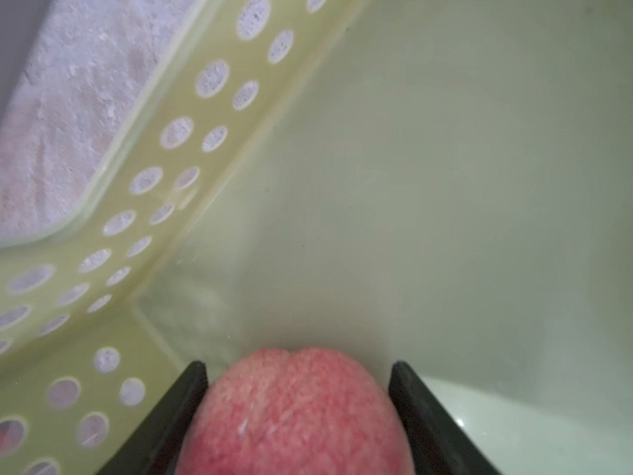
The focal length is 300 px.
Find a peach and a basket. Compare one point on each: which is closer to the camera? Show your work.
Peach: pixel (295, 413), depth ≈ 6.9 cm
Basket: pixel (466, 119), depth ≈ 8.9 cm
Depths: 6.9 < 8.9
Closer: peach
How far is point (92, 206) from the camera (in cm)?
7.3
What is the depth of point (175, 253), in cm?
12.2
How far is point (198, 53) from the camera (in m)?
0.06
